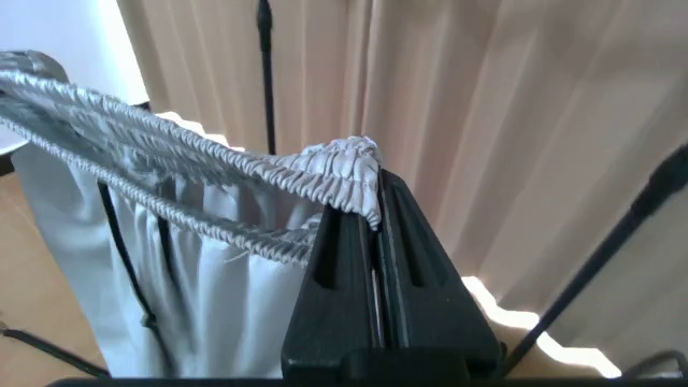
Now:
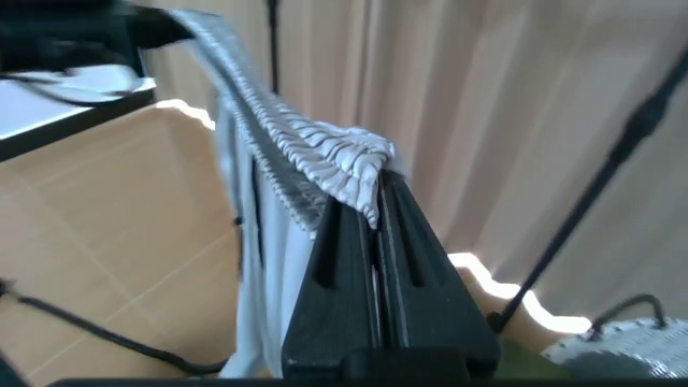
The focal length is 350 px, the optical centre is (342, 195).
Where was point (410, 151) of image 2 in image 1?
[411, 173]
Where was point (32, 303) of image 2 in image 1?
[19, 337]
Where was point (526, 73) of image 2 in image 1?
[534, 98]
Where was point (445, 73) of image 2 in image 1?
[448, 95]
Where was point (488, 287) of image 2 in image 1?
[493, 314]
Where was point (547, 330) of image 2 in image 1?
[557, 361]
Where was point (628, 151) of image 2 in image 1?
[655, 202]
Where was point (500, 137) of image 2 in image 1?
[507, 162]
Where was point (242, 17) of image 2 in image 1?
[235, 33]
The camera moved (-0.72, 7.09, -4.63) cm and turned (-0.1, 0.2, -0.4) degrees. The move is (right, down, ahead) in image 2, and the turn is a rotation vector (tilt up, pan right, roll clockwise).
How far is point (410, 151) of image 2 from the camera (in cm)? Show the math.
In image 1: (411, 173)
Lens distortion: small
Without the rotation = (411, 173) rotated by (0.1, -0.2, 0.4) degrees = (410, 173)
Disparity in y = 173 - 151 = 22 px
Pixels from centre = 173 - 195 = -22 px
Depth = (focal length * move down - pixels from centre * move ahead) / disparity = (350 * 7.09 - (-22) * (-4.63)) / 22 = (2481.5 - 101.86) / 22 = 2379.64 / 22 = 108.2 cm
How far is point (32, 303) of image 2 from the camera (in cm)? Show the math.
In image 1: (19, 337)
Lens distortion: too large to triangulate
Depth: about 106.9 cm
